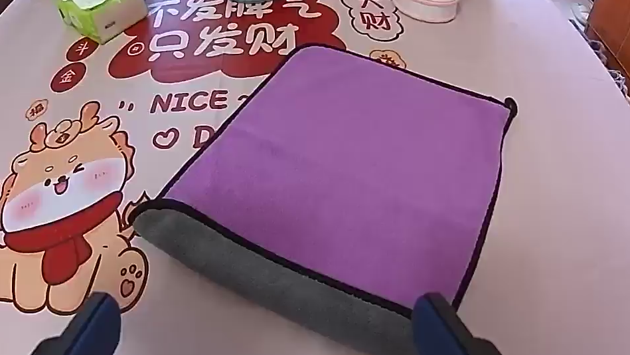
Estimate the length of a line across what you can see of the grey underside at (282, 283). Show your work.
True size: about 3.7 cm
Endpoints: (271, 309), (290, 268)
Size in pixels = sqrt((290 - 271)^2 + (309 - 268)^2) = 45 px
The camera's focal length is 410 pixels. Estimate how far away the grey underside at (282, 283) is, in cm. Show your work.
Depth = focal length * true size / size in pixels = 410 * 3.7 / 45 = 33.7 cm
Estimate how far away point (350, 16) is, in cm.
55.9
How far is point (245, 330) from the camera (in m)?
0.316
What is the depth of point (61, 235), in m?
0.376
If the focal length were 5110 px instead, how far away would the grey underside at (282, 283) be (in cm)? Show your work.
Depth = focal length * true size / size in pixels = 5110 * 3.7 / 45 = 420.2 cm
